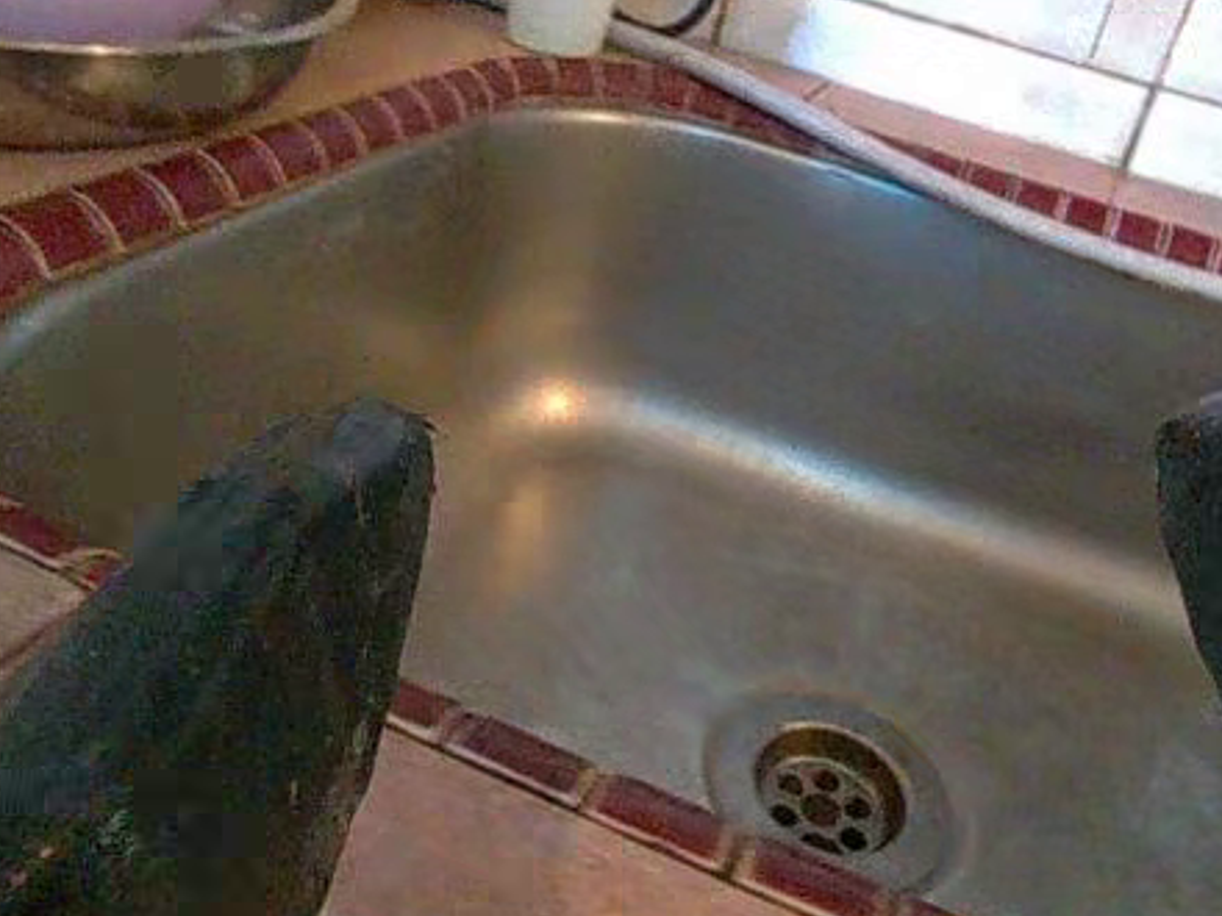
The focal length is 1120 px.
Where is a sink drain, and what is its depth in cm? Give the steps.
Pixel: (806, 770)
Opposite edges: (714, 730), (947, 827)
Size in the image = sqrt((947 - 714)^2 + (827 - 730)^2) = 252 px
Physical size: about 8.0 cm
Distance = focal length * physical size / size in the image = 1120 * 8.0 / 252 = 35.6 cm
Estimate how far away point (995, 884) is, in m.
0.34
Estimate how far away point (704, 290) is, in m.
0.45
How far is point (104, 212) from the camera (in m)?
0.25
